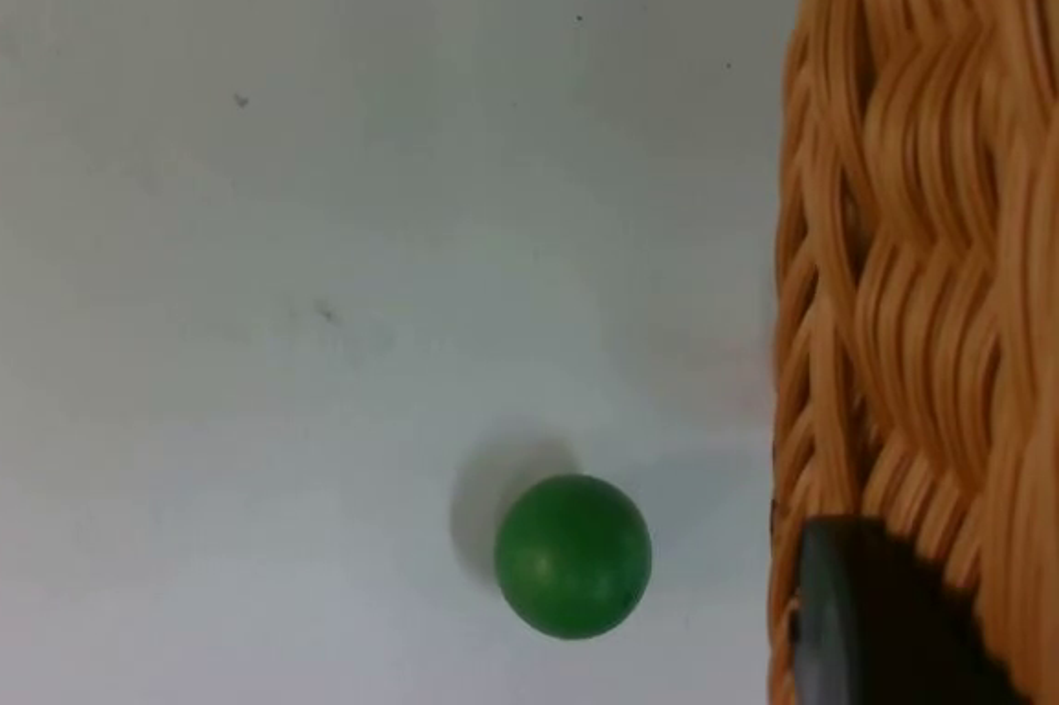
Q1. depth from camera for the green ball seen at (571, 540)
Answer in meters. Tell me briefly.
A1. Close to 0.302 metres.

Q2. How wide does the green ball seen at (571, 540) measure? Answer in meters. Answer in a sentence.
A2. My estimate is 0.043 metres.

